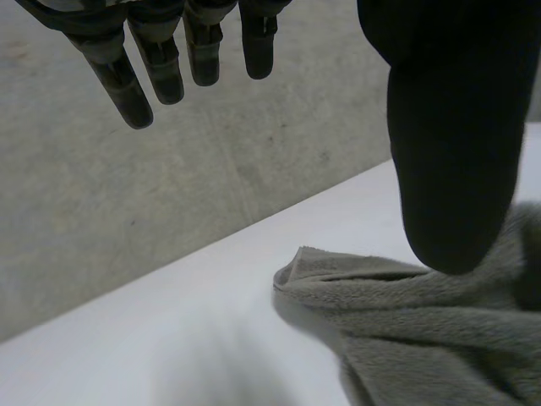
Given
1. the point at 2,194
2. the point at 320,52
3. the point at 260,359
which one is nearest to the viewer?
the point at 260,359

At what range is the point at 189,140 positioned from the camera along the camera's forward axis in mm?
618

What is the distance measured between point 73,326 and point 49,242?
14.6cm

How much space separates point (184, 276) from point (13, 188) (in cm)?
30.1

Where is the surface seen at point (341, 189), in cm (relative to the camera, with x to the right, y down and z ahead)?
(15.6, -3.5, 73.4)

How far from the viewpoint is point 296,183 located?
728 millimetres

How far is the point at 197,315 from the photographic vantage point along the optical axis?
475 mm

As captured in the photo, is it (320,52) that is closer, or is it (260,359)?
(260,359)

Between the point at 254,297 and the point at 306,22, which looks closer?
the point at 254,297

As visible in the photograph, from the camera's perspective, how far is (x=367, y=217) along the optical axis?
600 millimetres

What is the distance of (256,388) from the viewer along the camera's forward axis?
13.62 inches

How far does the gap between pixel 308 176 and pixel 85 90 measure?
45.2 cm

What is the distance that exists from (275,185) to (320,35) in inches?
12.98

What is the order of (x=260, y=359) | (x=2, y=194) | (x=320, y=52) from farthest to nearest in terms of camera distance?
1. (x=320, y=52)
2. (x=2, y=194)
3. (x=260, y=359)

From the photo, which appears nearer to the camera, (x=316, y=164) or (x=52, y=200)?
(x=52, y=200)

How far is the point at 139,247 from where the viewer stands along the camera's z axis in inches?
24.10

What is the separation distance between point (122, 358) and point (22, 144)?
1.189 feet

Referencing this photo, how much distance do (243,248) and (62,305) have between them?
328mm

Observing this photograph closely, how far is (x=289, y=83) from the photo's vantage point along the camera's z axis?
2.236 feet

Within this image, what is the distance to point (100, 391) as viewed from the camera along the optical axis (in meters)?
0.390

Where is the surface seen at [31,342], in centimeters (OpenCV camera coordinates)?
(-37.7, 21.5, 51.8)

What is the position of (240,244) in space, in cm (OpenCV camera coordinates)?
(-5.8, 7.4, 63.0)

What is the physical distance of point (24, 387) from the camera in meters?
0.422
